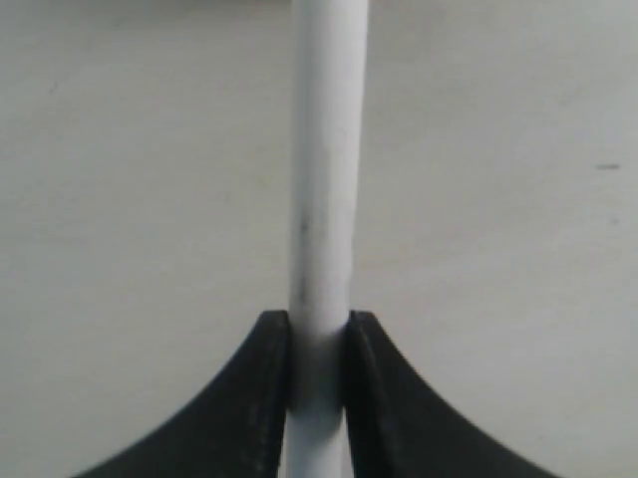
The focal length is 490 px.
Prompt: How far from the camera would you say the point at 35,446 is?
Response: Around 286 millimeters

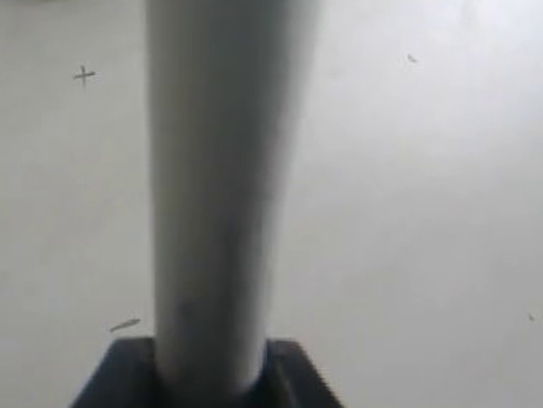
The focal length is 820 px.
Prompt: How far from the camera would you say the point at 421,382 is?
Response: Around 426 millimeters

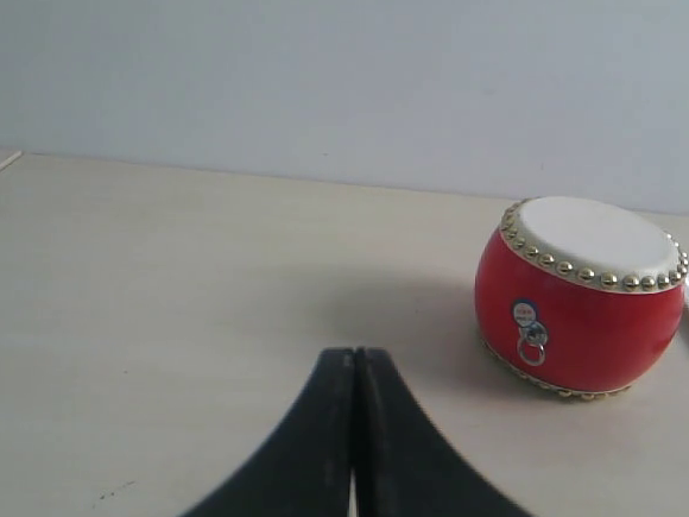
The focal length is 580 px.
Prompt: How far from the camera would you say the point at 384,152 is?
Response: Around 665 millimeters

